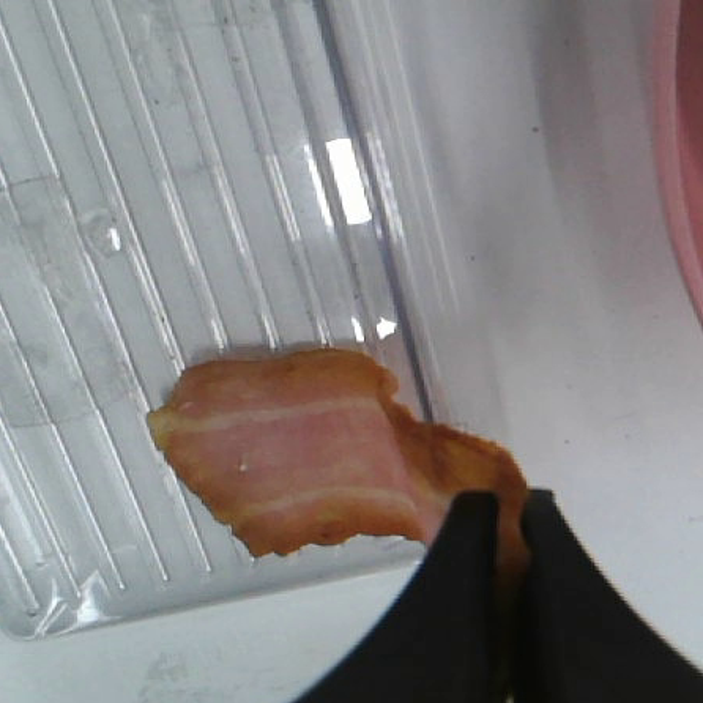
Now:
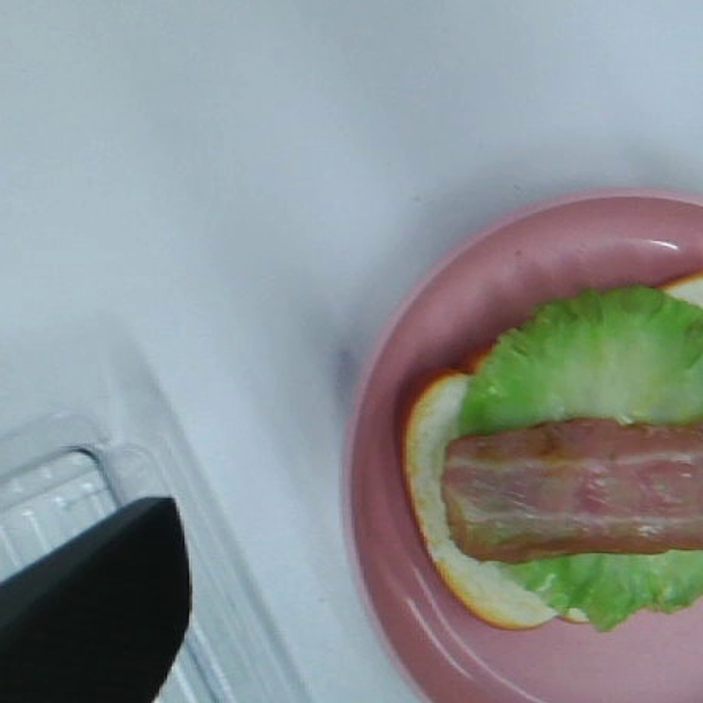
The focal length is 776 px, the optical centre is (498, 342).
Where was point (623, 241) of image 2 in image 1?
out of view
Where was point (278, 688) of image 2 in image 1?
[446, 261]
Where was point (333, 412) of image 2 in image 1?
out of view
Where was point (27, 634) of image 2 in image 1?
on the gripper
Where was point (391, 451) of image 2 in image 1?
out of view
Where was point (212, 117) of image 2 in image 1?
out of view
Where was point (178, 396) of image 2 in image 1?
out of view
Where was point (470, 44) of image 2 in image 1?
out of view
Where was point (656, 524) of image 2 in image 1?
out of view
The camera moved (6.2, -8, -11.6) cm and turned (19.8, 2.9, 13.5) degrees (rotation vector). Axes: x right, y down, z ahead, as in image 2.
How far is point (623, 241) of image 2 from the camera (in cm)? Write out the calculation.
Same point in image 1: out of view, so can't triangulate
Depth by eye ≈ 28.6 cm
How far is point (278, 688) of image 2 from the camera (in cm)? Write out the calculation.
Same point in image 1: (446, 261)
Lens distortion: small
Corrected for the turn = (446, 261) rotated by (-19.8, -2.9, -13.5) degrees = (419, 551)
Parallax in x = 419 - 278 = 141 px
Pixels from centre = 419 - 498 = -79 px
Depth = (focal length * move right - pixels from centre * move ahead) / parallax = (776 * 6.2 - (-79) * (-11.6)) / 141 = (4811.2 - 916.4) / 141 = 3894.8 / 141 = 27.6 cm
